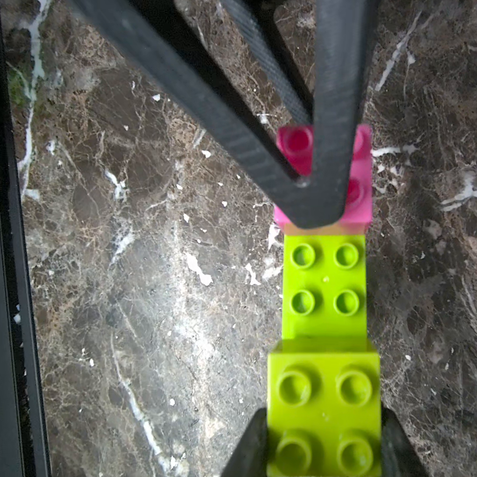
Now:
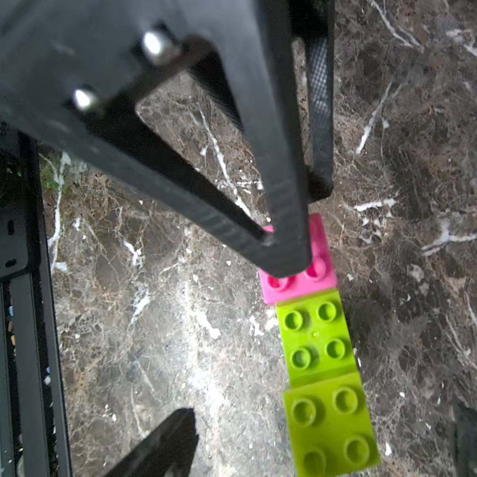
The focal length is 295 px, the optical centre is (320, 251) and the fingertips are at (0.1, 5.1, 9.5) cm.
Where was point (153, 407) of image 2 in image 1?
[135, 354]
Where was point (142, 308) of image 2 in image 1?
[125, 246]
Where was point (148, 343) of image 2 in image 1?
[131, 285]
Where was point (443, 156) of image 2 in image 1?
[474, 101]
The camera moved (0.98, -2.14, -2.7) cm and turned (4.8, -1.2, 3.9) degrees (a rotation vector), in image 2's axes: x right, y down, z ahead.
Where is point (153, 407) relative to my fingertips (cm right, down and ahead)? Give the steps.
Same point in image 1: (135, 354)
Lens distortion: small, but non-square pixels can throw off triangulation
Depth ≈ 25.5 cm
Right of the camera ≈ -14.5 cm
Down from the camera ≈ 12.6 cm
From the fingertips = (right, down, depth) − fingertips = (-14.5, 12.6, 25.5) − (0.1, 5.1, 9.5) = (-14.6, 7.5, 16.0) cm
Between the fingers? no
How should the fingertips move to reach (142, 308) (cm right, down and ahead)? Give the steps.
Same point in image 1: (125, 246)
Lens distortion: small, but non-square pixels can throw off triangulation
Depth ≈ 27.4 cm
Right of the camera ≈ -16.6 cm
Down from the camera ≈ 4.9 cm
From the fingertips = (right, down, depth) − fingertips = (-16.6, 4.9, 27.4) − (0.1, 5.1, 9.5) = (-16.7, -0.2, 17.9) cm
Between the fingers? no
